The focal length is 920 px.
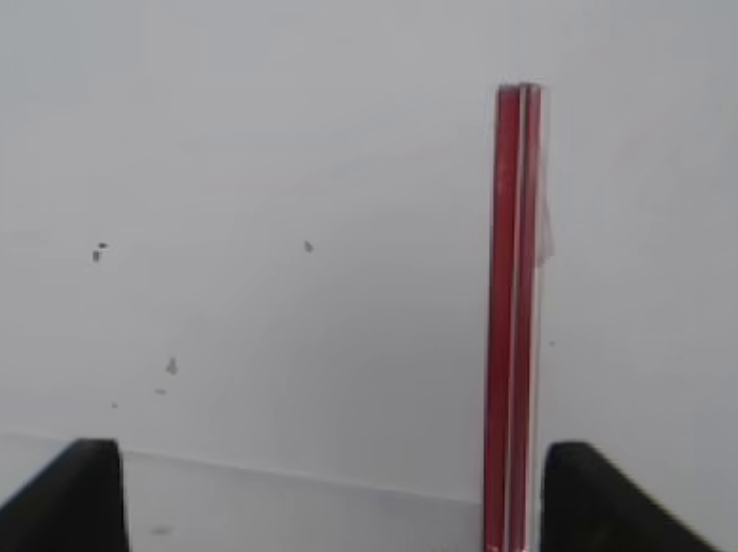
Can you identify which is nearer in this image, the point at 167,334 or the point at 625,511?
the point at 625,511

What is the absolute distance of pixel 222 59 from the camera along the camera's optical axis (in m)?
0.228

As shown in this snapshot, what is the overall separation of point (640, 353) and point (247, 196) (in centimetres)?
10.4

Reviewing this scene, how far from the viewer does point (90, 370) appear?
233 mm

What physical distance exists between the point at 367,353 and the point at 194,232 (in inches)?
2.08

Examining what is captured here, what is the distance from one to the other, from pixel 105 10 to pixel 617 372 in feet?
0.509

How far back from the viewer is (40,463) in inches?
9.24

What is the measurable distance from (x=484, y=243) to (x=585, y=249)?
24mm

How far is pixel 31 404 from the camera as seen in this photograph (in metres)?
0.234

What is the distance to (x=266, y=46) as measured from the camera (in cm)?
22.8

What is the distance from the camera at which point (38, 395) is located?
9.21 inches

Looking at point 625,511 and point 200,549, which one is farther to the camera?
point 200,549

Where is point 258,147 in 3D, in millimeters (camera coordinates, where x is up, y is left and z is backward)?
(32, 27, -229)

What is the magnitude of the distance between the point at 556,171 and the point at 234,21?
88 mm

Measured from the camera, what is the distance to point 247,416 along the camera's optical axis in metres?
0.233

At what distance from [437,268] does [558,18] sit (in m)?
0.067

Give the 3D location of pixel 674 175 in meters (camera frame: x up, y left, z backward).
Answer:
(0.024, -0.074, -0.227)

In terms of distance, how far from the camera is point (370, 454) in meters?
0.232

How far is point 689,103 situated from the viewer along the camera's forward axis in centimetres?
22.6

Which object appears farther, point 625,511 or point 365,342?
point 365,342

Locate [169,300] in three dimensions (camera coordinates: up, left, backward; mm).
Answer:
(-6, 50, -232)
